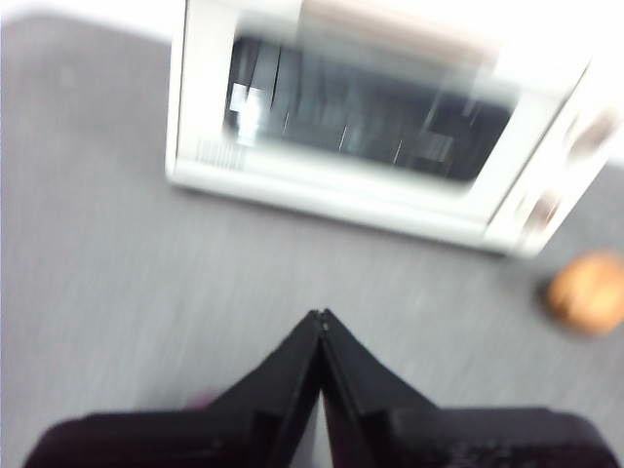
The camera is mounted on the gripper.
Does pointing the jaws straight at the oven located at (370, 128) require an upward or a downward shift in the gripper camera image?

Up, in the camera frame.

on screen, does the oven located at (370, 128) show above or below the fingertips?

The oven located at (370, 128) appears above the fingertips in the image.

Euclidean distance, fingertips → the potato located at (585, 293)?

Around 344 millimeters, I'd say.

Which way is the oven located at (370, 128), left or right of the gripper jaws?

Pretty sure it's right.

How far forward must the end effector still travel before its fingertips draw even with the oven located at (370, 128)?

Still 266 millimeters.

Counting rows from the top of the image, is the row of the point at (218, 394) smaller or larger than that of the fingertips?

The row number is larger for the point at (218, 394).

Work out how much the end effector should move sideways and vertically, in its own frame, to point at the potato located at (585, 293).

Move 226 millimeters to the right and 110 millimeters down.

